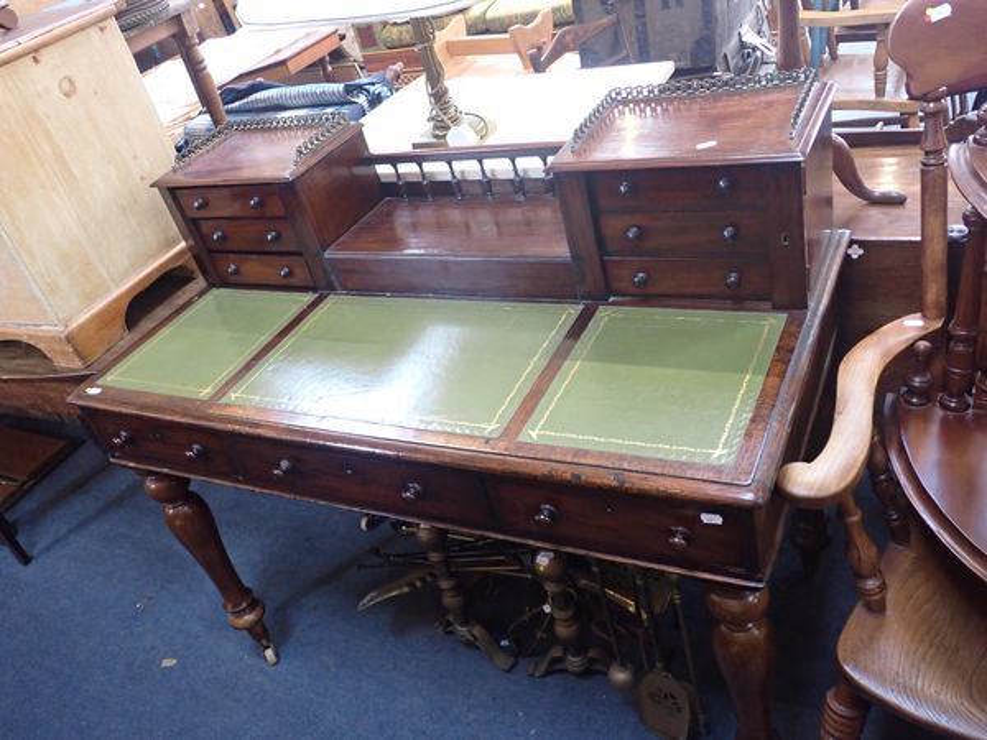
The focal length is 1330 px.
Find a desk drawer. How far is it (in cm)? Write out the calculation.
Pixel: (625, 525)
Edge pixels: (491, 502), (754, 548)
Size in pixels = sqrt((754 - 491)**2 + (548 - 502)**2) = 267 px
True size ~ 40.6 cm
Depth = focal length * true size / size in pixels = 1330 * 40.6 / 267 = 202.2 cm
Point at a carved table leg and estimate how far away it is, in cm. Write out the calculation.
Pixel: (209, 555)
Edge pixels: (160, 476), (277, 661)
Size in pixels = sqrt((277 - 160)**2 + (661 - 476)**2) = 219 px
True size ~ 43.4 cm
Depth = focal length * true size / size in pixels = 1330 * 43.4 / 219 = 263.6 cm
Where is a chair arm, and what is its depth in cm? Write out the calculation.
Pixel: (851, 416)
Edge pixels: (805, 504), (905, 316)
Size in pixels = sqrt((905 - 805)**2 + (504 - 316)**2) = 213 px
True size ~ 30.6 cm
Depth = focal length * true size / size in pixels = 1330 * 30.6 / 213 = 191.1 cm
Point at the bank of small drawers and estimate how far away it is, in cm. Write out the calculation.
Pixel: (451, 497)
Edge pixels: (96, 433), (757, 556)
Size in pixels = sqrt((757 - 96)**2 + (556 - 433)**2) = 672 px
True size ~ 108.8 cm
Depth = focal length * true size / size in pixels = 1330 * 108.8 / 672 = 215.3 cm
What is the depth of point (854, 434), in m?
1.898
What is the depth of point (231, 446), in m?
2.329
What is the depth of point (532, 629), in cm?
277.9
